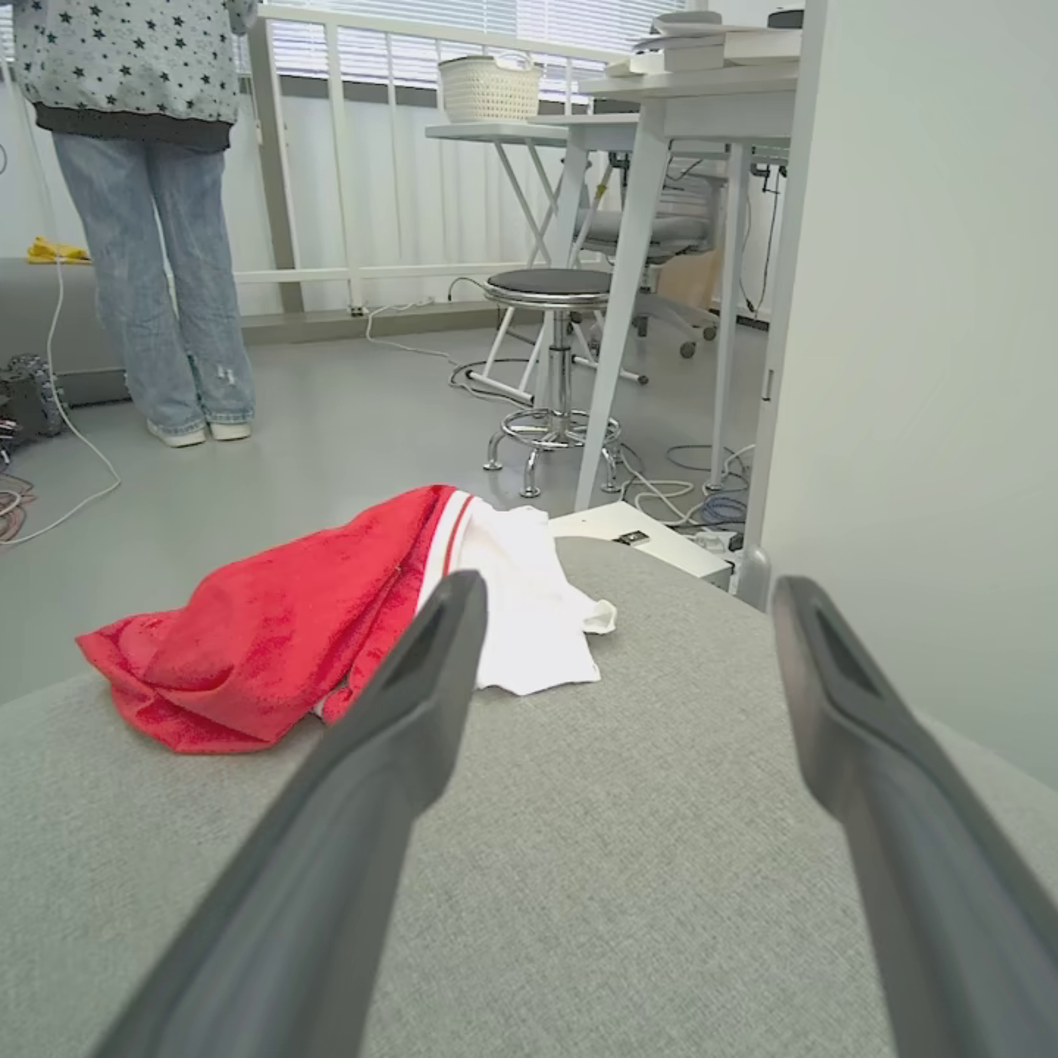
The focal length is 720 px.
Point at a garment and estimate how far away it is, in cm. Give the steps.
Pixel: (138, 181)
Edge pixels: (137, 142), (176, 432)
Apparent size = √((176 − 137)² + (432 − 142)²) = 293 px
Real size ≈ 63.6 cm
Depth = focal length × real size / apparent size = 720 × 63.6 / 293 = 156.3 cm
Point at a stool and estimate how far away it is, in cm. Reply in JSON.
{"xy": [563, 291], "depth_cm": 141.9}
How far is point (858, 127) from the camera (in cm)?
60.3
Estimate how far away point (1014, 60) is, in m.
0.485
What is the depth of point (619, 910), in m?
0.293
